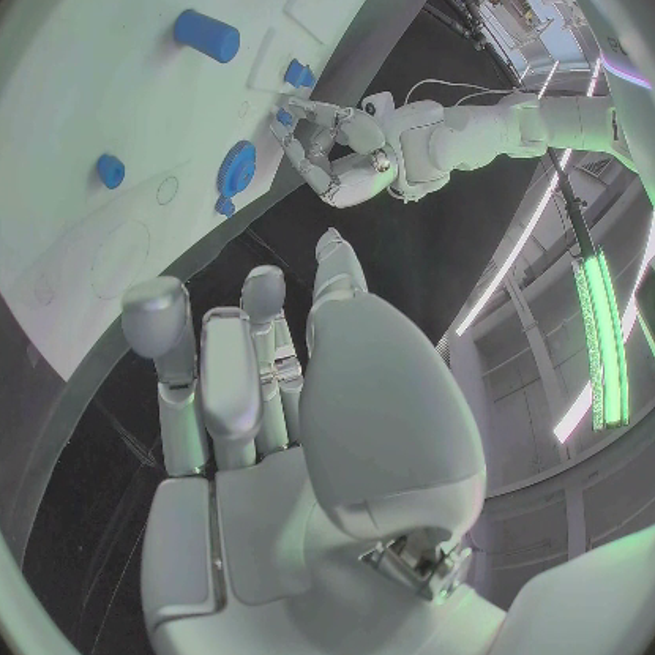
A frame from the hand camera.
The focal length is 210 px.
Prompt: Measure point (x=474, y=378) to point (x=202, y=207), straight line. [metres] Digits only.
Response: 2.706

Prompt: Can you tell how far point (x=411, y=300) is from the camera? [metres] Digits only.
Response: 1.113

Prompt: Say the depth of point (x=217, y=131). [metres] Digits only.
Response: 0.153

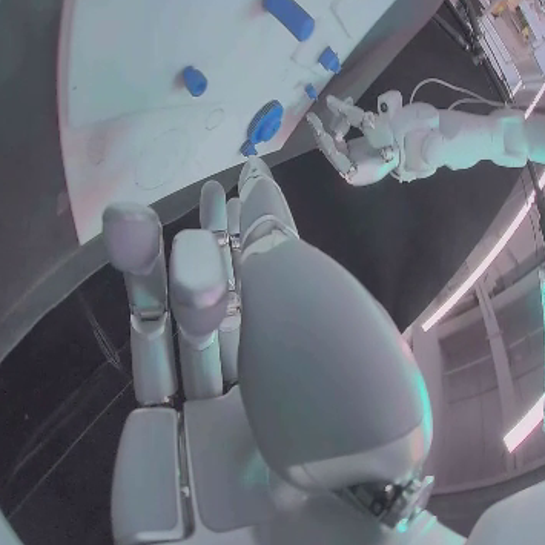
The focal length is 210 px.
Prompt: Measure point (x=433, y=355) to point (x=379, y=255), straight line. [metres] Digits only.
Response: 1.984

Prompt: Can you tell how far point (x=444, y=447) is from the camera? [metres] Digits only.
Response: 1.526

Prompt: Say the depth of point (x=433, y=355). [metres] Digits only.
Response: 2.032

